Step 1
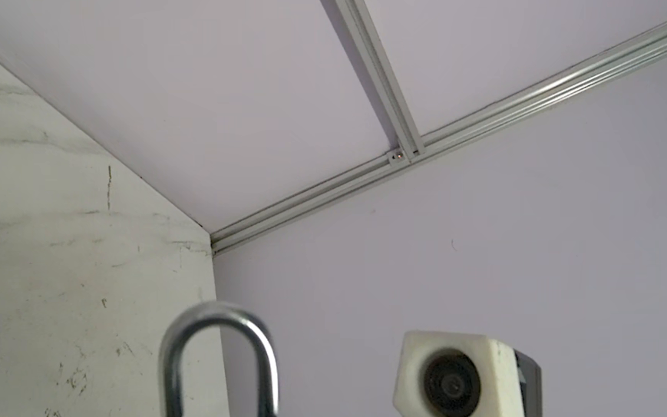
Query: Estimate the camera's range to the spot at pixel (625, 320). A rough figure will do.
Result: 0.74 metres.
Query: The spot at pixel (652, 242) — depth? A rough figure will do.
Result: 0.76 metres.
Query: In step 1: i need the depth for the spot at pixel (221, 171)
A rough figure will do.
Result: 0.84 metres.
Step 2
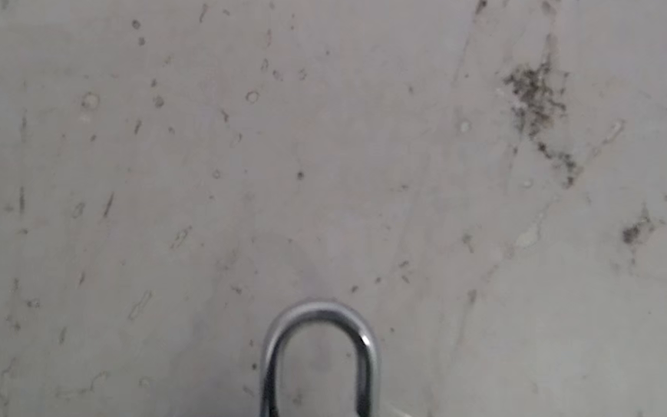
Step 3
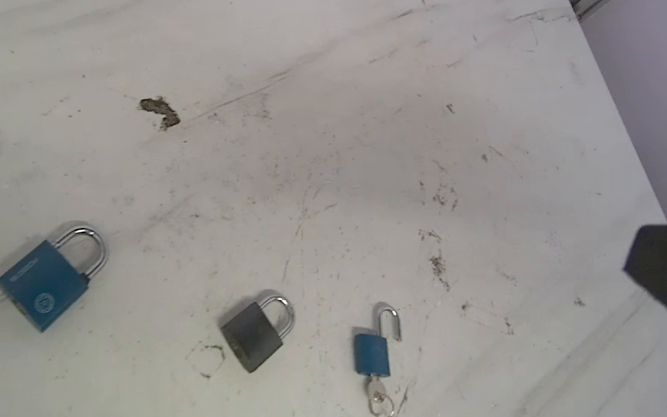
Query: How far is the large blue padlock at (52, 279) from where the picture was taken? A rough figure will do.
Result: 0.27 metres.
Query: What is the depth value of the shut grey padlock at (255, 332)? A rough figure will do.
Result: 0.33 metres.
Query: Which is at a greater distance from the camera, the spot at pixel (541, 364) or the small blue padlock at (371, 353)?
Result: The spot at pixel (541, 364).
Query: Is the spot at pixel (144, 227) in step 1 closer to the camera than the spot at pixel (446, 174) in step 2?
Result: Nope.
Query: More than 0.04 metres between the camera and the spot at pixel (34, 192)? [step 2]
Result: Yep.
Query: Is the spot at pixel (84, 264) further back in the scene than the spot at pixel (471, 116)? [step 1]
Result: Nope.
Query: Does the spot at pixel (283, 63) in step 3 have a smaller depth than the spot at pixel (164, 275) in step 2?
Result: Nope.
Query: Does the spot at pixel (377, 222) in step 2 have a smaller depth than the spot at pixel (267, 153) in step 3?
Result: Yep.
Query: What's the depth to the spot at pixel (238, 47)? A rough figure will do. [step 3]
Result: 0.43 metres.
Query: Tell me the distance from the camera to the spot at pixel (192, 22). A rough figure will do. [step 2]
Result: 0.11 metres.
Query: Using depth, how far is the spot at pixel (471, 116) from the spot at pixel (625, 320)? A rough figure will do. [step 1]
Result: 0.33 metres.
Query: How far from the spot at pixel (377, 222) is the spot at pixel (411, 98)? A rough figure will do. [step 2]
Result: 0.03 metres.
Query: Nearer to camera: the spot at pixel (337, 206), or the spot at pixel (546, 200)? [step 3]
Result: The spot at pixel (337, 206).
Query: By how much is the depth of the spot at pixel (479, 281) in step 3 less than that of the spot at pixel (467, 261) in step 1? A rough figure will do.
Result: 0.35 metres.
